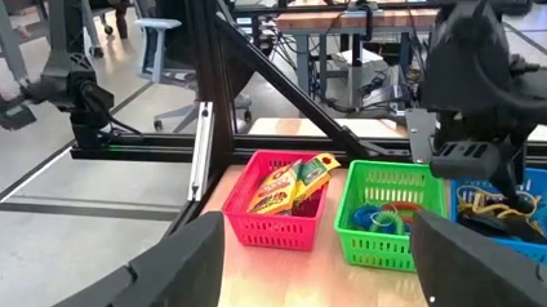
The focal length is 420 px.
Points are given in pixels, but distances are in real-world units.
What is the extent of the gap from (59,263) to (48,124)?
1741mm

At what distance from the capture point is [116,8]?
485.3cm

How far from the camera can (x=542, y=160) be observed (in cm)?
59.1

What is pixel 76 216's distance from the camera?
6.689ft

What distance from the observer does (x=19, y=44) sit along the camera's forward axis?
13.022 feet

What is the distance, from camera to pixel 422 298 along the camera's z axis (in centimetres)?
41.2

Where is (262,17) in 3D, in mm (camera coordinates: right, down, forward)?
(-51, -643, 1989)

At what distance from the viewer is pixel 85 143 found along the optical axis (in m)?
0.736

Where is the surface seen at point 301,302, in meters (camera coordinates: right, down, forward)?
(0.028, 0.151, 0.422)

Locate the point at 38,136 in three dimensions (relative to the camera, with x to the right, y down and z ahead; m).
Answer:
(-1.651, -0.122, 2.969)

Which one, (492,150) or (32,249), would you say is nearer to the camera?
(492,150)

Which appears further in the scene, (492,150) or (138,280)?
(492,150)

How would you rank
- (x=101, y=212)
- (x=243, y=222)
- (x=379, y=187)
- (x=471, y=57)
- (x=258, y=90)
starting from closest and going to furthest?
(x=471, y=57) → (x=243, y=222) → (x=379, y=187) → (x=101, y=212) → (x=258, y=90)

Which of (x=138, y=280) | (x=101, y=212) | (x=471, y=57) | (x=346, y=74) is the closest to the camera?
(x=138, y=280)

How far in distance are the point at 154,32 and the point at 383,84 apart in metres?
1.406

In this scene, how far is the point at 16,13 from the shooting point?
4.069m

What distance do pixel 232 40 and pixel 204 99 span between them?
0.100m

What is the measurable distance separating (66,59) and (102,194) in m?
1.680

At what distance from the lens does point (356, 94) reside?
240.9 centimetres

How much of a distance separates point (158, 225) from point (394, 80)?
5.347 ft

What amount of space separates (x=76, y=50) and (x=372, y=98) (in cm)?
208.1

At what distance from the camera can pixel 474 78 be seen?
1.025 ft

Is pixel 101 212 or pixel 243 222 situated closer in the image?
pixel 243 222
